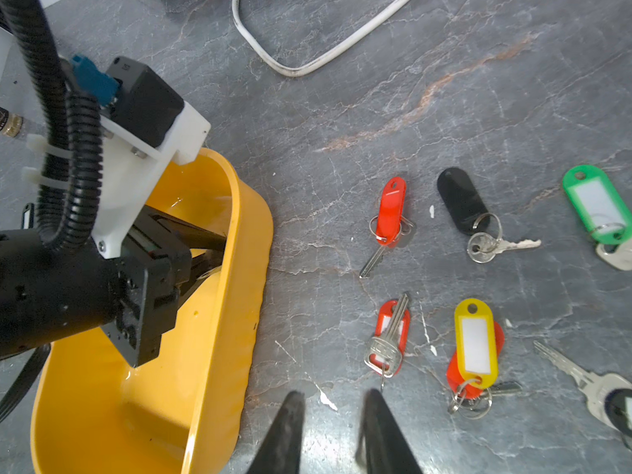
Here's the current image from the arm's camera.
> Would reaching the yellow-tagged key at column 478, row 366 require the gripper fingertips to move farther than 16 cm in a straight line? (yes/no)
No
> Estimate from the photo: is the red tag at column 392, row 200 within 7 cm of the gripper's fingertips in a straight line? (yes/no)
No
